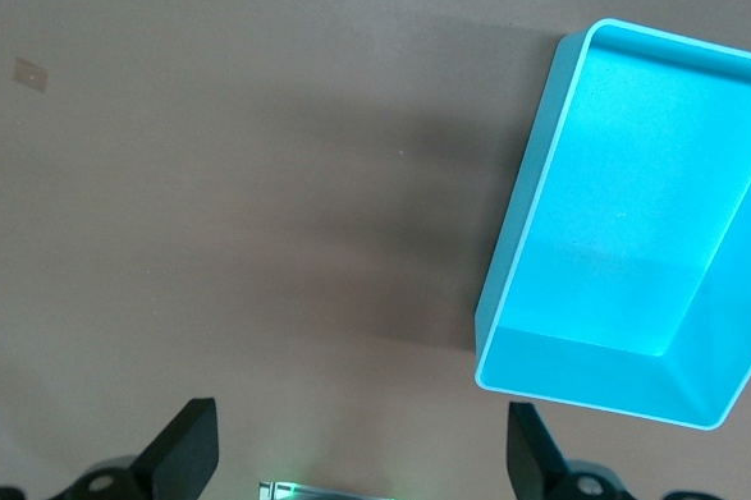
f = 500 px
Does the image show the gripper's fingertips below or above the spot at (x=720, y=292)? below
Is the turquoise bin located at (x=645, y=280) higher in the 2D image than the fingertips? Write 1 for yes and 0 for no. 1
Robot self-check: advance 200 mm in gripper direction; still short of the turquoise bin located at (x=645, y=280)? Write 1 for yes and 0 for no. 1
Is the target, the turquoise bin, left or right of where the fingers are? right
